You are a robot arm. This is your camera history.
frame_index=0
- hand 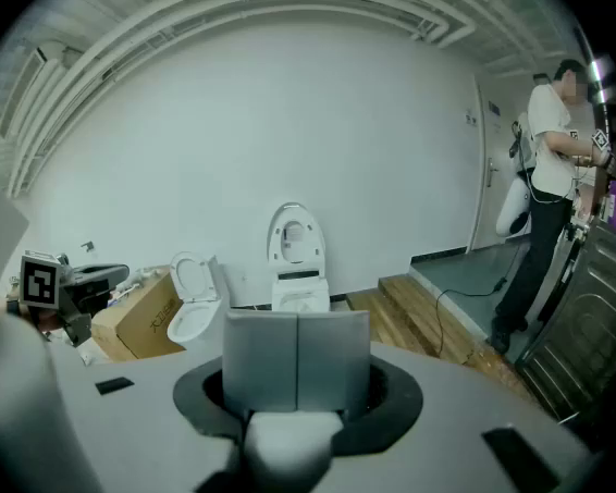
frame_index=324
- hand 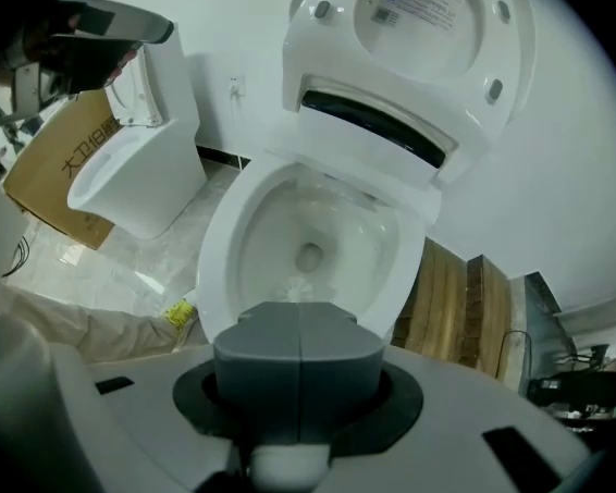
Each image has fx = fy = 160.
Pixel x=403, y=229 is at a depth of 31.3 cm.
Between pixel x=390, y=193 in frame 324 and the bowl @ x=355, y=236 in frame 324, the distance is 16.0 cm.
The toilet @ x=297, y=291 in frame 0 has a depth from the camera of 117.0 cm.
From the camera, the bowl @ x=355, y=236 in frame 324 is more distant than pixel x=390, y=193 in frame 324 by 13.3 cm.
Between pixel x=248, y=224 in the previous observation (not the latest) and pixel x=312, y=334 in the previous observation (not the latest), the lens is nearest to pixel x=312, y=334 in the previous observation (not the latest).
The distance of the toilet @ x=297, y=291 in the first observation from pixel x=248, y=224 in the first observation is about 64.0 cm.
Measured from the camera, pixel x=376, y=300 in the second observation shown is 25.0 cm away.
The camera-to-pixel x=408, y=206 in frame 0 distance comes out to 133.5 cm.
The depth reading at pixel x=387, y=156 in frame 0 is 116.5 cm.
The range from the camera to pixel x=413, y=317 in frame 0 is 107.4 cm.
